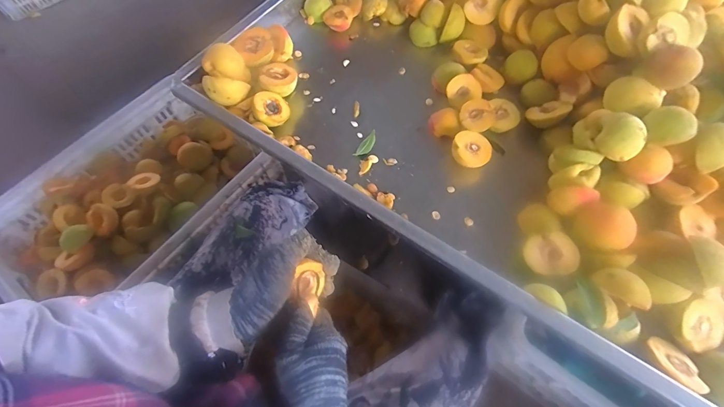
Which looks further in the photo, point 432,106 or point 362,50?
point 362,50

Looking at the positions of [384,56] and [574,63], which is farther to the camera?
[384,56]

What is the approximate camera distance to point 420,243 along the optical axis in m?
0.43

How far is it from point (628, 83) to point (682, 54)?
59mm

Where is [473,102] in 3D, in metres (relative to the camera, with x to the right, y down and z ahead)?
(0.179, -0.163, 0.545)

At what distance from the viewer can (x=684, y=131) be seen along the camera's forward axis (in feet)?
1.37

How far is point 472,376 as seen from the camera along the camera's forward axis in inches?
14.98

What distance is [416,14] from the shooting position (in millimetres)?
652

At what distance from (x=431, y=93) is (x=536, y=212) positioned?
27.2cm

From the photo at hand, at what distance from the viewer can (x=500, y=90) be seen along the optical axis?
60.4 centimetres

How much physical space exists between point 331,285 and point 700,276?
426mm

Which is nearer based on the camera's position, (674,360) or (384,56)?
(674,360)

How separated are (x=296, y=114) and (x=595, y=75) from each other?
48.1 cm

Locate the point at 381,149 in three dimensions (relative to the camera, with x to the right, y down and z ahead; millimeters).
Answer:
(33, -88, 553)

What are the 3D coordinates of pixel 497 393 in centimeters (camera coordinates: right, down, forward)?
(28.3, 39.8, 70.9)

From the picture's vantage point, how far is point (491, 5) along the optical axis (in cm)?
61.2

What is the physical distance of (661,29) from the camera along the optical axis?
1.448 feet

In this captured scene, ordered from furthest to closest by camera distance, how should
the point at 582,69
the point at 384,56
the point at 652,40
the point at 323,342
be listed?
the point at 384,56
the point at 582,69
the point at 652,40
the point at 323,342

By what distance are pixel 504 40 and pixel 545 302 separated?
0.49 meters

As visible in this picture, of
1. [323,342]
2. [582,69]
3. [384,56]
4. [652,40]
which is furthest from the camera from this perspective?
[384,56]

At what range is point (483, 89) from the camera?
1.902 ft

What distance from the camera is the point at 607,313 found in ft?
1.24

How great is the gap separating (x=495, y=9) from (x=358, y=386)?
2.153 feet
